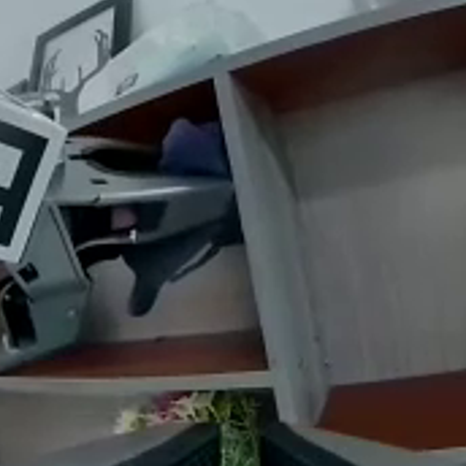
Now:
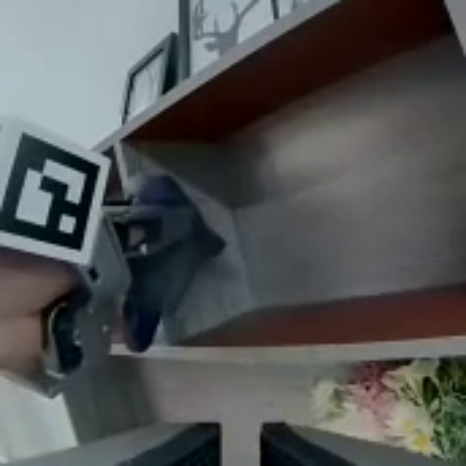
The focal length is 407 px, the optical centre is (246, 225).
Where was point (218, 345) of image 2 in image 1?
[37, 376]
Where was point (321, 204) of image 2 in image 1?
hidden
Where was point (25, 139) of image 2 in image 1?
moved
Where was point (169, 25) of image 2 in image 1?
[23, 72]
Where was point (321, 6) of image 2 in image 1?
[135, 101]
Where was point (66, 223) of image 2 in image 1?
moved
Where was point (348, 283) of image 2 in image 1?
[157, 326]
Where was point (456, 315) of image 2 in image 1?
[227, 357]
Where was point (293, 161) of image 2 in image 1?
hidden
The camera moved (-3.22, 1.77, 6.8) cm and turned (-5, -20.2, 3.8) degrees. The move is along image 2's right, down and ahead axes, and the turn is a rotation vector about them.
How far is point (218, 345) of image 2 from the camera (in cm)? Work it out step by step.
Same point in image 1: (37, 376)
Lens distortion: too large to triangulate
Depth ≈ 34.1 cm
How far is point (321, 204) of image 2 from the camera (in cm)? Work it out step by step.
Same point in image 1: hidden, so can't triangulate
Depth ≈ 40.0 cm
